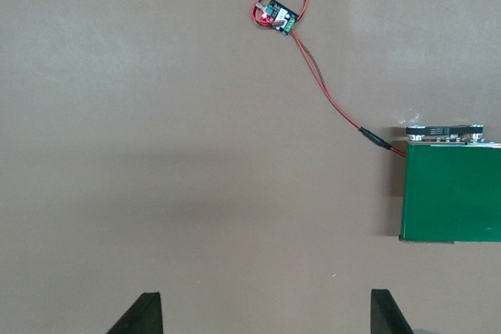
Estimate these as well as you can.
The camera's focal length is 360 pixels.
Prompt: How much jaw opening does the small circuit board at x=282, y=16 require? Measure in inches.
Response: 1.3

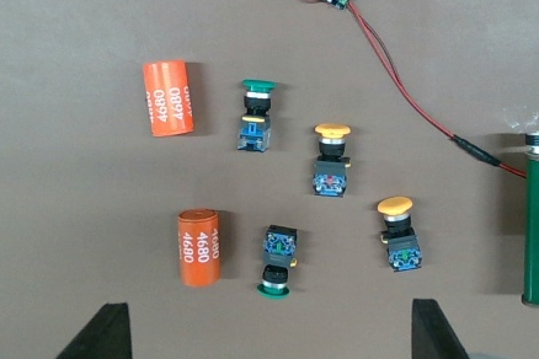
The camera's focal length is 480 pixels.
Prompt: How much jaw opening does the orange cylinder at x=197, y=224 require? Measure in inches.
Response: 1.8

